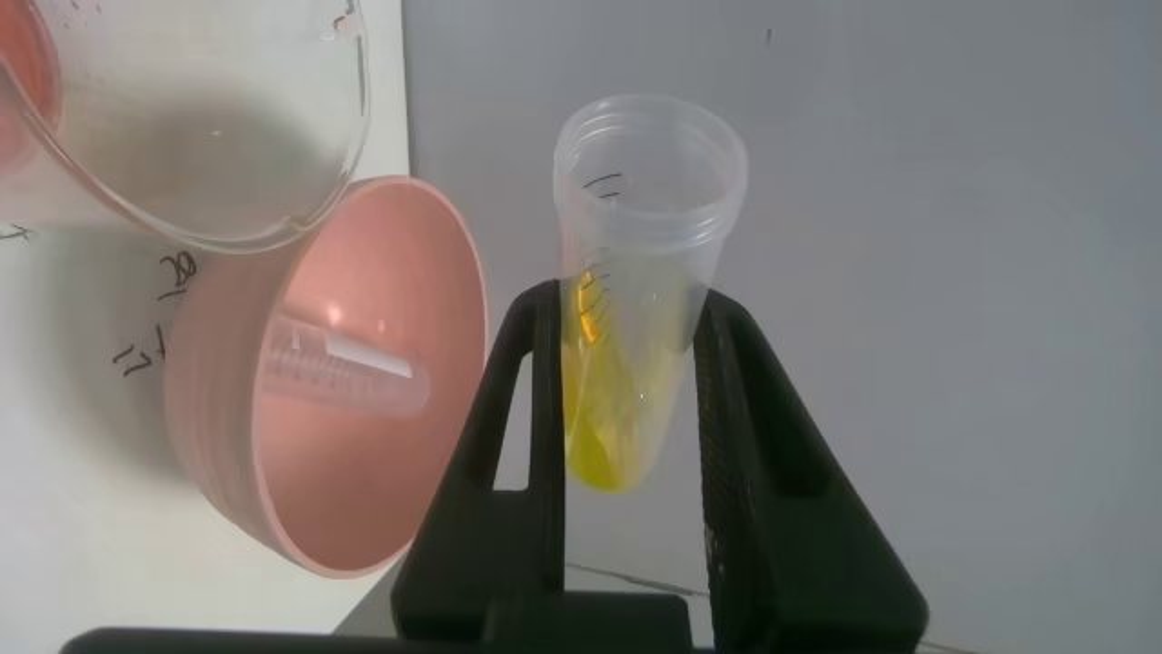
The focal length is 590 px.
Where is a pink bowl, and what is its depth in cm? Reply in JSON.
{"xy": [320, 473], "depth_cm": 25.8}
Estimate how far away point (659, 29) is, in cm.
28.9
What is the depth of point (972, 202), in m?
0.273
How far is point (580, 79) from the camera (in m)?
0.306
